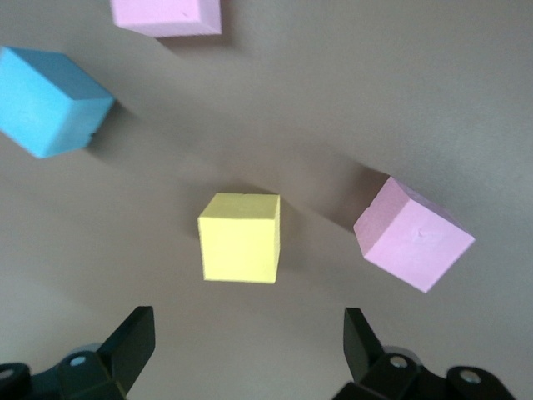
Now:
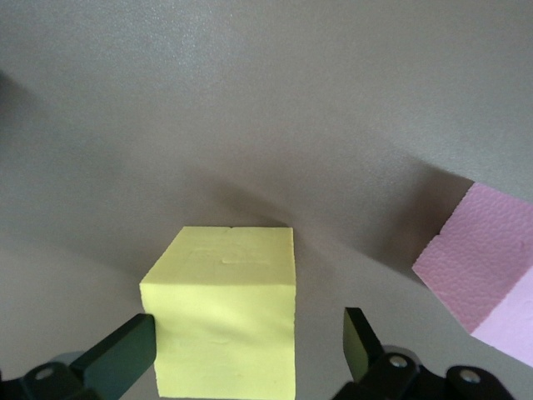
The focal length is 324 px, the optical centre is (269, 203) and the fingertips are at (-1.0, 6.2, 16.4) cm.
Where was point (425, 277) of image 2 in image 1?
[356, 231]
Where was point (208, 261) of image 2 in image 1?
[232, 209]
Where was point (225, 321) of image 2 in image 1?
[237, 239]
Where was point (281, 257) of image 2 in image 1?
[270, 207]
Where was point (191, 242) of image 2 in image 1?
[222, 201]
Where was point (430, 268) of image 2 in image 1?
[360, 226]
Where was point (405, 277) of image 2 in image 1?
[348, 231]
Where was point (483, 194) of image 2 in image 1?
[391, 184]
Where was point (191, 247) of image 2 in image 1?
[223, 203]
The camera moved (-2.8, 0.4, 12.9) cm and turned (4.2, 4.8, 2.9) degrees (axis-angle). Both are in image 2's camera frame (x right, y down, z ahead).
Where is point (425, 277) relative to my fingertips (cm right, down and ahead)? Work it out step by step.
In image 1: (356, 231)
Lens distortion: small
With the camera's turn undone = (356, 231) rotated by (-4.2, -4.8, -2.9) degrees = (330, 251)
Shift in x = 330 - 425 = -95 px
Pixels from centre = 330 - 269 = 61 px
Depth = (focal length * move right - pixels from centre * move ahead) / shift = (324 * (-2.8) - 61 * 12.9) / (-95) = (-907.2 - 786.9) / (-95) = -1694.1 / (-95) = 17.8 cm
Right of the camera = (x - centre x) * depth / focal length = (425 - 269) * 17.8 / 324 = 8.6 cm
Down from the camera = (y - centre y) * depth / focal length = (277 - 203) * 17.8 / 324 = 4.1 cm
From the fingertips = (right, down, depth) - fingertips = (8.6, 4.1, 17.8) - (-1.0, 6.2, 16.4) = (9.6, -2.1, 1.4) cm
Between the fingers? no
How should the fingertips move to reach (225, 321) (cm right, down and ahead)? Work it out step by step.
In image 1: (237, 239)
Lens distortion: small
With the camera's turn undone = (237, 239) rotated by (-4.2, -4.8, -2.9) degrees = (211, 266)
Shift in y = 266 - 321 = -55 px
Pixels from centre = 266 - 203 = 63 px
Depth = (focal length * move down - pixels from centre * move ahead) / shift = (324 * 0.4 - 63 * 12.9) / (-55) = (129.6 - 812.7) / (-55) = -683.1 / (-55) = 12.4 cm
Right of the camera = (x - centre x) * depth / focal length = (225 - 269) * 12.4 / 324 = -1.7 cm
Down from the camera = (y - centre y) * depth / focal length = (321 - 203) * 12.4 / 324 = 4.5 cm
From the fingertips = (right, down, depth) - fingertips = (-1.7, 4.5, 12.4) - (-1.0, 6.2, 16.4) = (-0.7, -1.7, -4.0) cm
Between the fingers? no
